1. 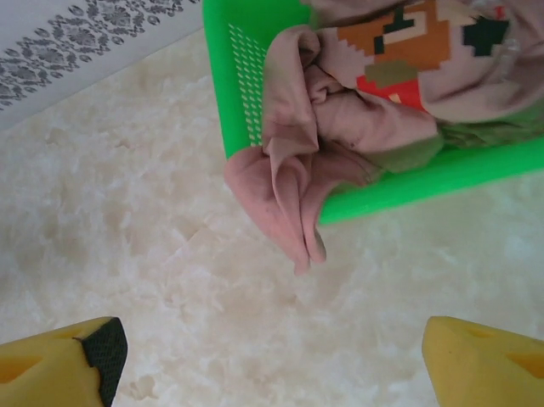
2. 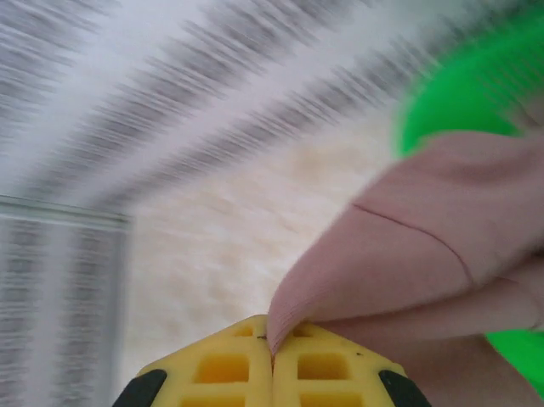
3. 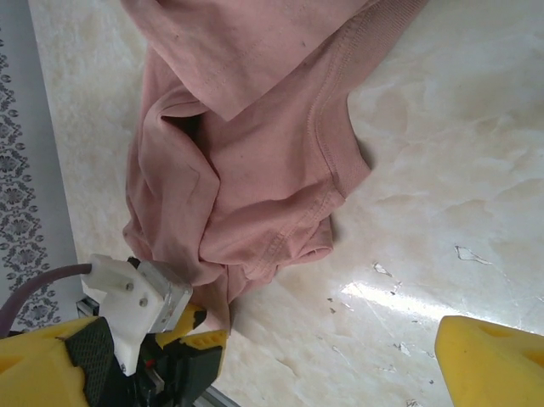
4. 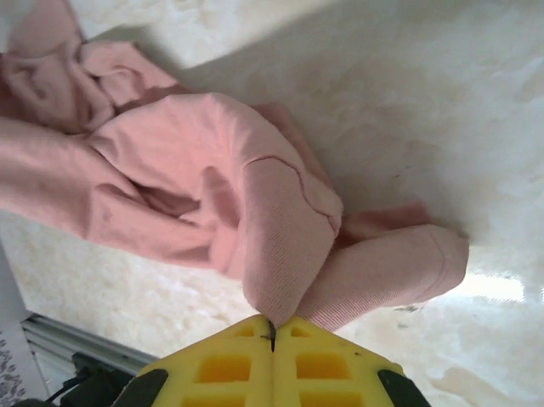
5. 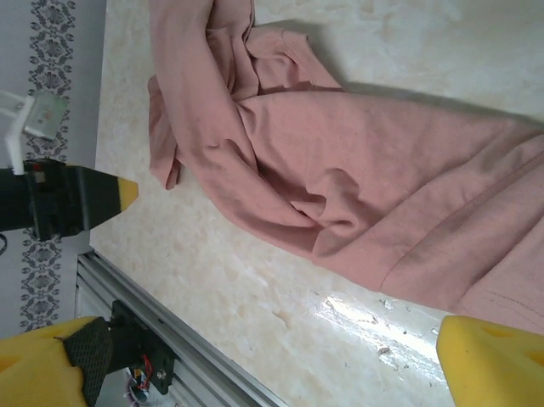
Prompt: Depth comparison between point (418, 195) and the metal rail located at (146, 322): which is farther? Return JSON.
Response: {"result": "metal rail located at (146, 322)"}

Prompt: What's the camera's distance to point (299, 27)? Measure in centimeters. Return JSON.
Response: {"result_cm": 31.7}

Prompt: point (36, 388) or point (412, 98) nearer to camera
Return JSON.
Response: {"result": "point (36, 388)"}

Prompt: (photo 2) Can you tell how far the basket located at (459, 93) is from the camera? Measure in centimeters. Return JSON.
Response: {"result_cm": 27.4}

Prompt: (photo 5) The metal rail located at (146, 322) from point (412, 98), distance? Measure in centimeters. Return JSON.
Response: {"result_cm": 49.8}

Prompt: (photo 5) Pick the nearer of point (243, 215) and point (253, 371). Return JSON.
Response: {"result": "point (243, 215)"}

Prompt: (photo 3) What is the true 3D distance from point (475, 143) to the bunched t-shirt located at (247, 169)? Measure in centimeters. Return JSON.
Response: {"result_cm": 13.3}

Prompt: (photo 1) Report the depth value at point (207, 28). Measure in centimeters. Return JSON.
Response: {"result_cm": 28.5}

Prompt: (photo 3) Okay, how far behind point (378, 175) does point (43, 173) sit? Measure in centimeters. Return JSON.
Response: {"result_cm": 43.7}

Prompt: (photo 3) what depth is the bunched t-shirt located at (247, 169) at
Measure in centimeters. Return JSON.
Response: {"result_cm": 22.6}

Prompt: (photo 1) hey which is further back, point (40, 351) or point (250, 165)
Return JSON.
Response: {"result": "point (250, 165)"}

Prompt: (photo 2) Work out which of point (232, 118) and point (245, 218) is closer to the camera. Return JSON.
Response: {"result": "point (232, 118)"}

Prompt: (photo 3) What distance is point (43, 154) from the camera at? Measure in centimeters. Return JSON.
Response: {"result_cm": 63.5}

